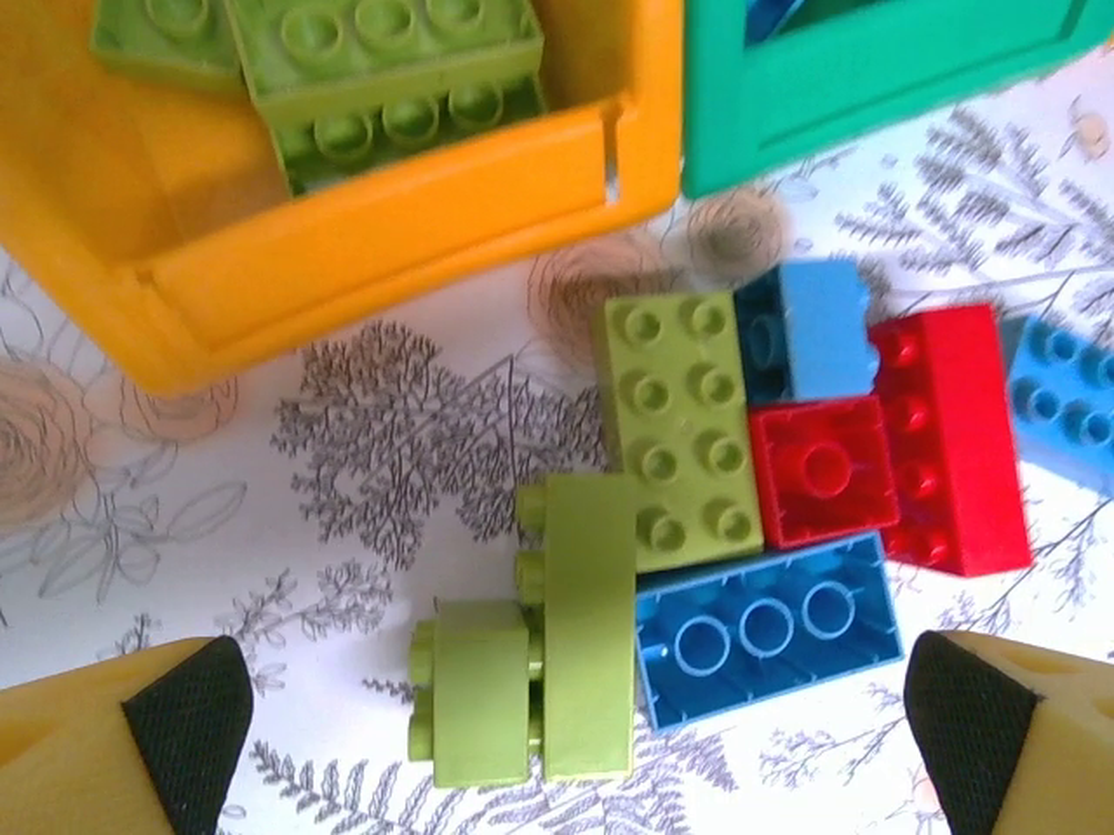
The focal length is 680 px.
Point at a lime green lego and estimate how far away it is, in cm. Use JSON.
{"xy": [667, 348], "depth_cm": 15.9}
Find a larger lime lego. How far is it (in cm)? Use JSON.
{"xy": [319, 60], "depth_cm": 14.3}
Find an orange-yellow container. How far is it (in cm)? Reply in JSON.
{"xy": [148, 213], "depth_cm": 14.2}
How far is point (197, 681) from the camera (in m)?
0.083
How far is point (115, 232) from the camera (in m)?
0.120
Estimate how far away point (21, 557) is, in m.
0.154
